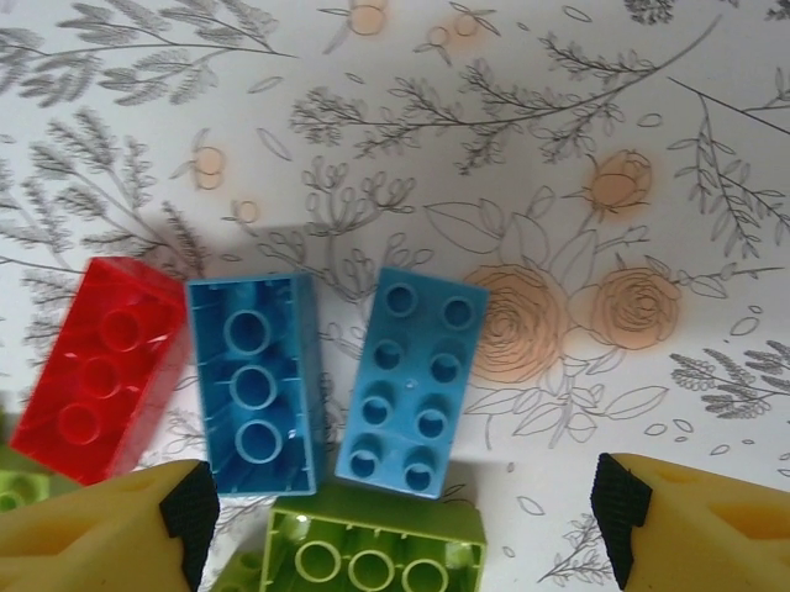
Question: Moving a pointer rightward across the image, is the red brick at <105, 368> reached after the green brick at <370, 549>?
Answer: no

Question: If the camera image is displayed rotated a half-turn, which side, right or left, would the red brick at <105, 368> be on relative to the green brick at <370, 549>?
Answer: right

